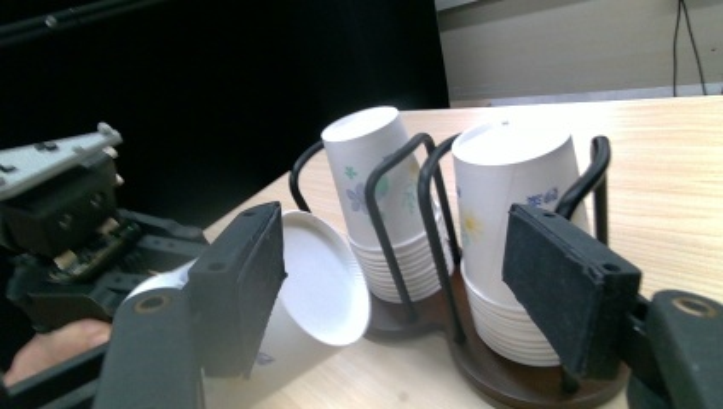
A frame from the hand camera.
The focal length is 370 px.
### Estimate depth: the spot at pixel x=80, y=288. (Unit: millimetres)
176 millimetres

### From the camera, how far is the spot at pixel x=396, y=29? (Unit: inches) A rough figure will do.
51 inches

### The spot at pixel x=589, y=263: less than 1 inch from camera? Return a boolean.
false

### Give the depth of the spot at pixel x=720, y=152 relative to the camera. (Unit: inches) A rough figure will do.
12 inches

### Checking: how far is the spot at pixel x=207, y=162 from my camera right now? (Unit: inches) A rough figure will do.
45 inches

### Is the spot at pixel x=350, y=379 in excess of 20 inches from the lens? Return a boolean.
false

